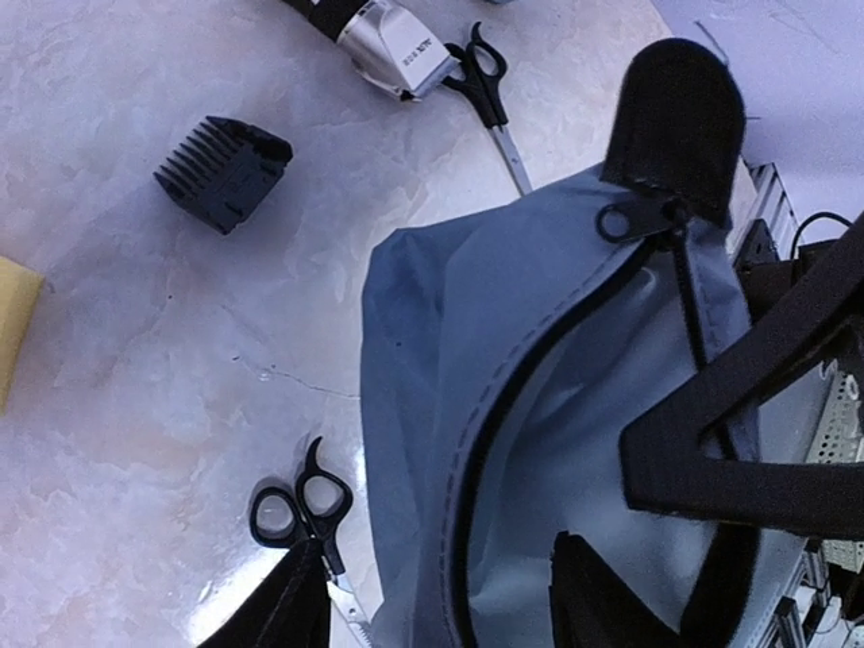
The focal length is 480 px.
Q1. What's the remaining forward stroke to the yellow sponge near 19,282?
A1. approx. 70 mm

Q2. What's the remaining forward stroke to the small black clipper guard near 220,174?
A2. approx. 145 mm

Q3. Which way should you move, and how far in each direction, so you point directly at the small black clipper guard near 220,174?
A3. left by 98 mm, up by 62 mm

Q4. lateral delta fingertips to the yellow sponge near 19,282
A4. left by 165 mm

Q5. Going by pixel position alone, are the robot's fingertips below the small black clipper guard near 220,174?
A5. yes

